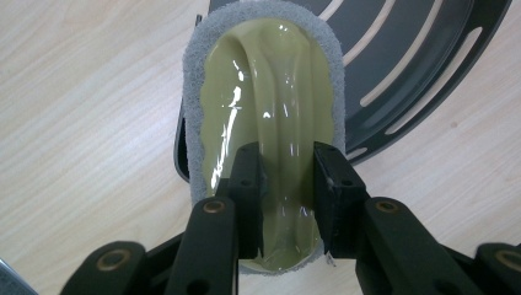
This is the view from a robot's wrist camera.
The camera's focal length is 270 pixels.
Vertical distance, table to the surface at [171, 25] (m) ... 0.000
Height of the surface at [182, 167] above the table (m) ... 0.032
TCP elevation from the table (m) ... 0.126
